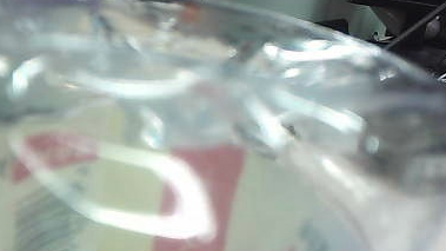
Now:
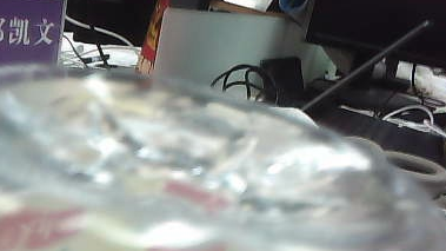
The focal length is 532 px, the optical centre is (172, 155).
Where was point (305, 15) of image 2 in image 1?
out of view
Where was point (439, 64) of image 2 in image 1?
out of view
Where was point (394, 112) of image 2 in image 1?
out of view
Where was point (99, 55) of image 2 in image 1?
hidden
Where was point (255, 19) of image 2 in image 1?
out of view
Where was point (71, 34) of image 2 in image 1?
hidden
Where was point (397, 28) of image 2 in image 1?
out of view
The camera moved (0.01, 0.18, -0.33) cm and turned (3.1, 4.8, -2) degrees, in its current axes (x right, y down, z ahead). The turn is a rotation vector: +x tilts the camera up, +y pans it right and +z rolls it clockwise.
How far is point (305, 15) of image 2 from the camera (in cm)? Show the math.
In image 1: out of view, so can't triangulate
Depth by eye ≈ 105.4 cm
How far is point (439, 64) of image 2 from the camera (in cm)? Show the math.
In image 1: out of view, so can't triangulate
Depth by eye ≈ 129.1 cm
